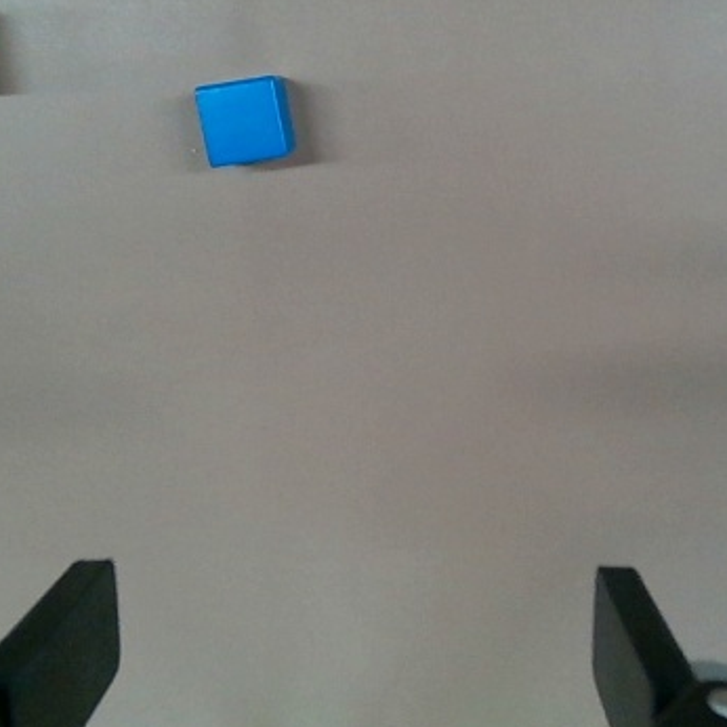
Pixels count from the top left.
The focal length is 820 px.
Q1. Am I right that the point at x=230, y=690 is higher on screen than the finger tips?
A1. No.

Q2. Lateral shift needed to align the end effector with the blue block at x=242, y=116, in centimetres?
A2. That's 9.4 centimeters left.

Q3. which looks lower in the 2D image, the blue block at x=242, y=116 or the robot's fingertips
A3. In the 2D image, the robot's fingertips appear lower than the blue block at x=242, y=116.

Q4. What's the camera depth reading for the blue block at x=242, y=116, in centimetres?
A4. Close to 49.7 centimeters.

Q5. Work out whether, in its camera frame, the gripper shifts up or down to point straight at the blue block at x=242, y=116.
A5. Up, toward the blue block at x=242, y=116.

